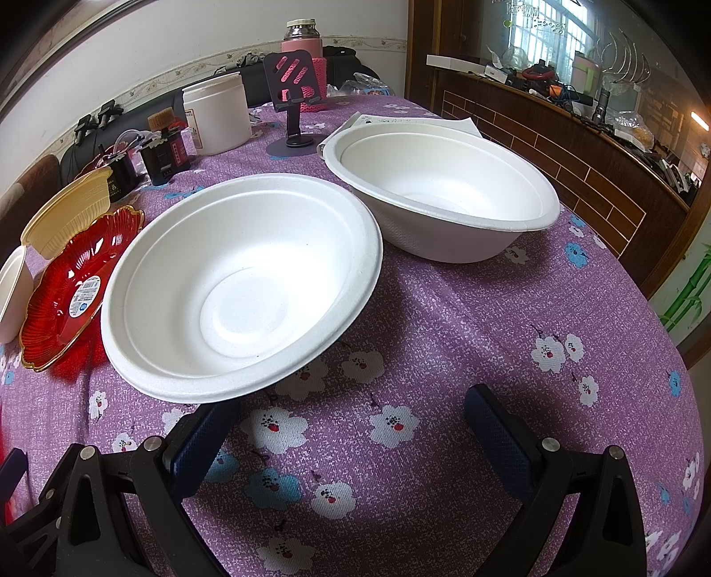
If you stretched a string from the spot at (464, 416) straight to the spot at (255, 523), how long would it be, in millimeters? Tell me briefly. About 100 millimetres apart.
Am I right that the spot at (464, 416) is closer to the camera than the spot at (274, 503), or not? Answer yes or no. No
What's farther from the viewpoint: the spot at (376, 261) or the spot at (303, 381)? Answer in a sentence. My answer is the spot at (303, 381).
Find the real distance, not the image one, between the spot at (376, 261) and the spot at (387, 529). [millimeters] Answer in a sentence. I'd say 104 millimetres.
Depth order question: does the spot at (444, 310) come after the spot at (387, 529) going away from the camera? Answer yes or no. Yes
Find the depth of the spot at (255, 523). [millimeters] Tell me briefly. Roughly 78 millimetres from the viewpoint.
